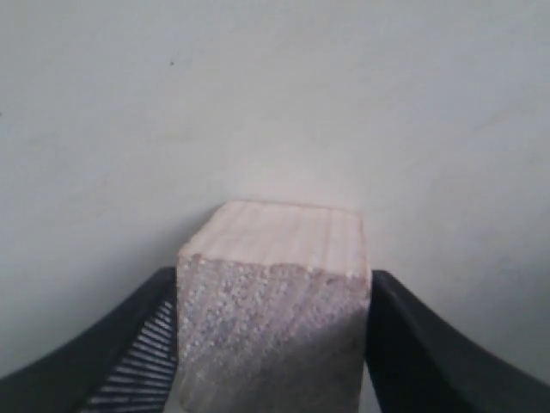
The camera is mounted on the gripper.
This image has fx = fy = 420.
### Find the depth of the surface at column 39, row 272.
Along the camera's viewing axis, the surface at column 39, row 272 is 18.1 cm out.

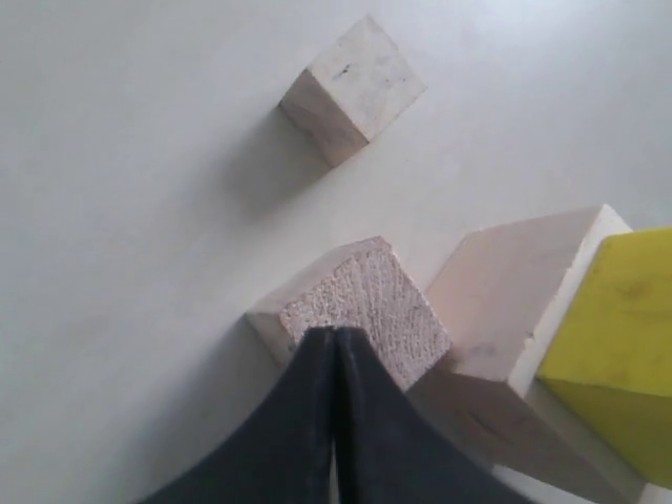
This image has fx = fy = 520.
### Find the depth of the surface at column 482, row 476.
Along the camera's viewing axis, the surface at column 482, row 476 is 6.5 cm out.

